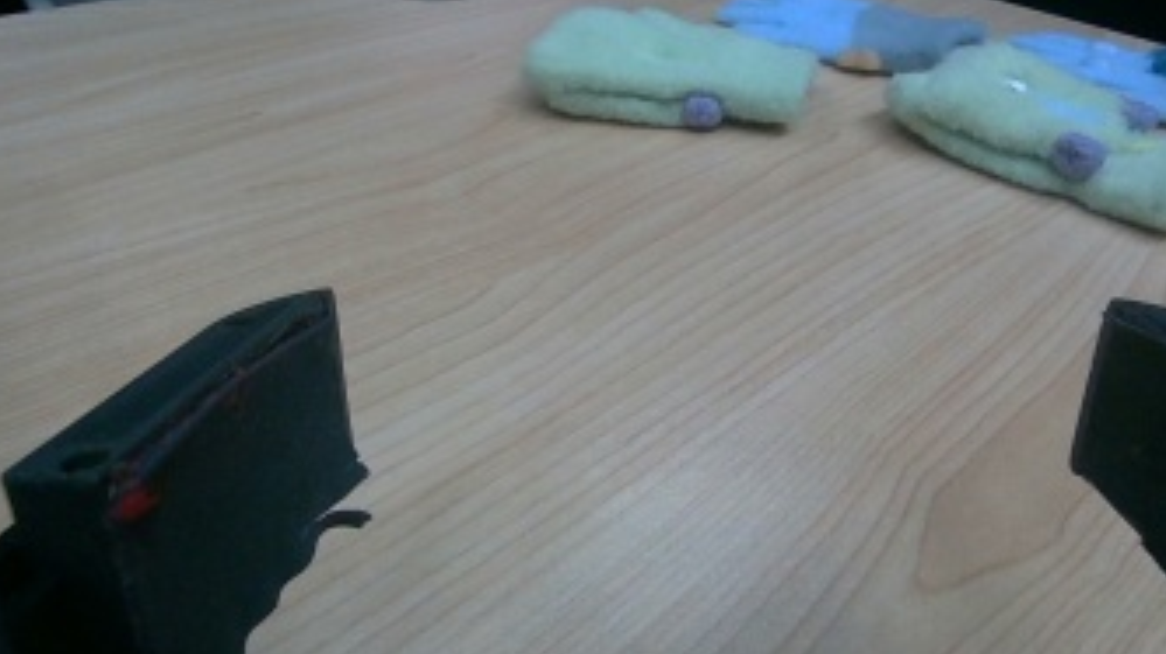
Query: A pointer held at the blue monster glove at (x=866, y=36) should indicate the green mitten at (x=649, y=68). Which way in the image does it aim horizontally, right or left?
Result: left
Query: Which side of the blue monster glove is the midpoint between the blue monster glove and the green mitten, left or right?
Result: left
